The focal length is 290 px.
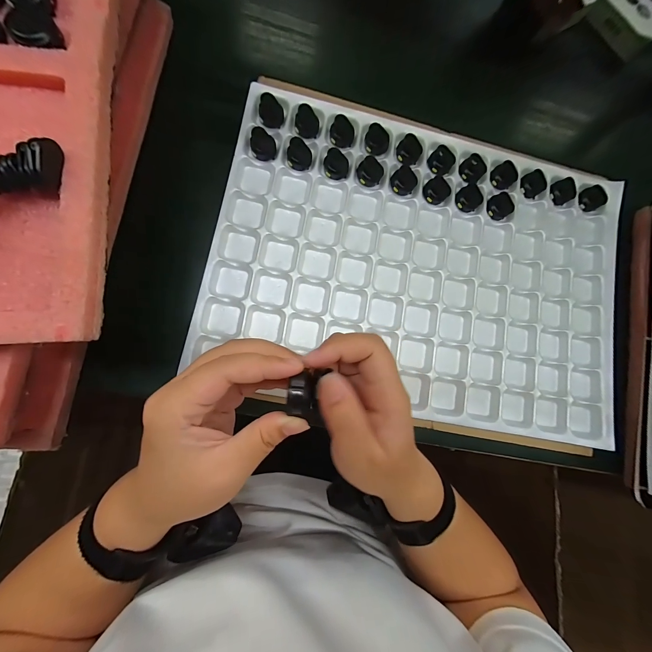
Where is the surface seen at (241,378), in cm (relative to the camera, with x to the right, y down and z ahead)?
(-4.6, 2.8, 15.9)

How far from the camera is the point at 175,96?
356mm

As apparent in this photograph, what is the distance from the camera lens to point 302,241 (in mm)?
340

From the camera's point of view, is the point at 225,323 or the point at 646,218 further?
the point at 646,218

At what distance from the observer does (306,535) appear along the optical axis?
0.27m

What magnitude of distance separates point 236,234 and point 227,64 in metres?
0.24

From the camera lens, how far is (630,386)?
38.0 cm

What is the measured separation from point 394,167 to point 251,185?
177mm

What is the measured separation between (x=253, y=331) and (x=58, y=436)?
0.695 feet

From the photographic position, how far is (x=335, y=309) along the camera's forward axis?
34.5 centimetres

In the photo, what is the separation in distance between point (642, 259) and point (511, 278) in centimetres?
19.5

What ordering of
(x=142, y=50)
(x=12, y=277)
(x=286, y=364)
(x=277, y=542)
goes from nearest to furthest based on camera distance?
(x=286, y=364)
(x=12, y=277)
(x=277, y=542)
(x=142, y=50)

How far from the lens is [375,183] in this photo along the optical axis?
0.37m

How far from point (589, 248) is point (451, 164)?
0.740 ft

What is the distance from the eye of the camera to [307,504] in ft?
1.02

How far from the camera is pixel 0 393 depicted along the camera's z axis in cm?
21.1

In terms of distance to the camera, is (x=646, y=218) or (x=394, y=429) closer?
(x=394, y=429)

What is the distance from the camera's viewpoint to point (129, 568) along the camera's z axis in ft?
0.66

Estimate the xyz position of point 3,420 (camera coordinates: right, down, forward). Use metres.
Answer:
(-0.238, 0.069, 0.216)

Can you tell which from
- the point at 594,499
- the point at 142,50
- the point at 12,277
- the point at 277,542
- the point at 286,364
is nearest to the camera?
the point at 286,364

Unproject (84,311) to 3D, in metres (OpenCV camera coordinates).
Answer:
(-0.157, -0.009, 0.191)

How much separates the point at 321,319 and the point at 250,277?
9.2 centimetres

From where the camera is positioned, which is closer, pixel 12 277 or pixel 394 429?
pixel 394 429
